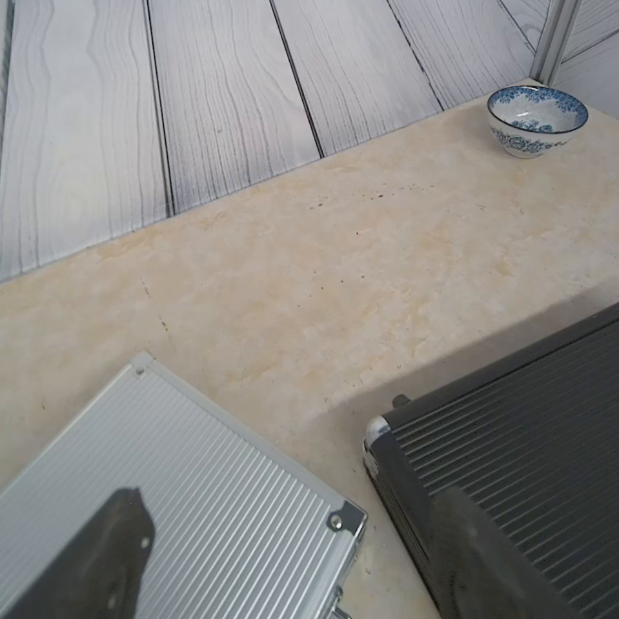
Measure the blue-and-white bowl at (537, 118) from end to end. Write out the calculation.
Real size ≈ 11.8 cm
Opposite edges: (489, 121), (586, 121)
Apparent size = 586 - 489 = 97 px
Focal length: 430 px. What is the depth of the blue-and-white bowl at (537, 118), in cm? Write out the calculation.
Distance = focal length * real size / apparent size = 430 * 11.8 / 97 = 52.3 cm
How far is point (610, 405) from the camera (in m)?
0.29
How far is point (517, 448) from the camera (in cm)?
27.6
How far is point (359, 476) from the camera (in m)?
0.33
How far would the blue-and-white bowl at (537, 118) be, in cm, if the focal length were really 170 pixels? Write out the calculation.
Distance = focal length * real size / apparent size = 170 * 11.8 / 97 = 20.7 cm
